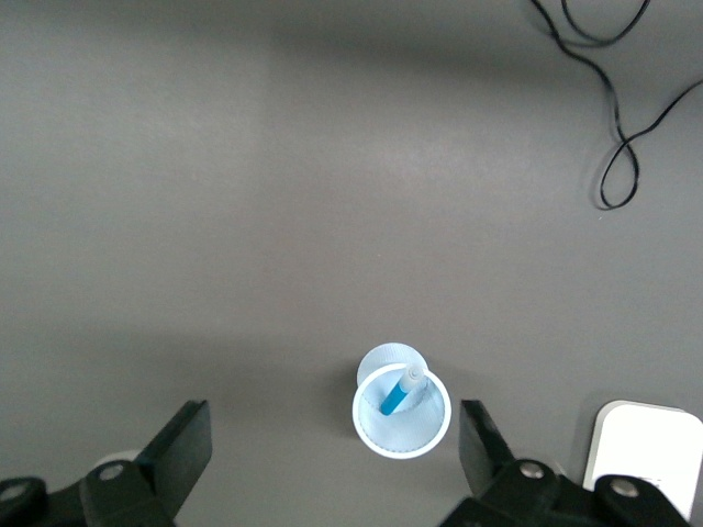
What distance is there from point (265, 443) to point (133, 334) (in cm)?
19.6

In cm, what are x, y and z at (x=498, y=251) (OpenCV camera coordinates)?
(16.1, -1.5, 47.6)

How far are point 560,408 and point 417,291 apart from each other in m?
0.22

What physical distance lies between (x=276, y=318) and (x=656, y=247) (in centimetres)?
43.8

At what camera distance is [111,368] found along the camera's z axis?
1.583 feet

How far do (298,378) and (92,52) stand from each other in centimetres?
42.2

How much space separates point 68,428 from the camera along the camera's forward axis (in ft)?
1.60

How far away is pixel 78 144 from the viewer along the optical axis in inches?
18.21

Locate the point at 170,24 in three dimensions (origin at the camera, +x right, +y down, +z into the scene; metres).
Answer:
(-0.198, -0.259, 0.454)

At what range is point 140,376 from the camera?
19.04 inches

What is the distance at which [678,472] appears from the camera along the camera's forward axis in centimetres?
49.1

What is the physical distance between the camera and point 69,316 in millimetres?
477

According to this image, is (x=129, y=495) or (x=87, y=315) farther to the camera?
(x=87, y=315)

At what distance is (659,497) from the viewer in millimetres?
94

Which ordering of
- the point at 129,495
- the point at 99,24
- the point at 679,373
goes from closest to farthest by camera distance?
the point at 129,495 → the point at 99,24 → the point at 679,373

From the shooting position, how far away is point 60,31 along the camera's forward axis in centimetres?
45.3

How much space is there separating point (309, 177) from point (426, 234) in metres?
0.14

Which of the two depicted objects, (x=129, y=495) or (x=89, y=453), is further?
(x=89, y=453)

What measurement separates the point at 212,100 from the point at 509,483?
469 millimetres

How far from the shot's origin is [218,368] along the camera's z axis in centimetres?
48.4

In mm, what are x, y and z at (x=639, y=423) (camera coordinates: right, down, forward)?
(329, 182, 485)

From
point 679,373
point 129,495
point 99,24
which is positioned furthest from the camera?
point 679,373

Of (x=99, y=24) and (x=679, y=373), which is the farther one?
(x=679, y=373)
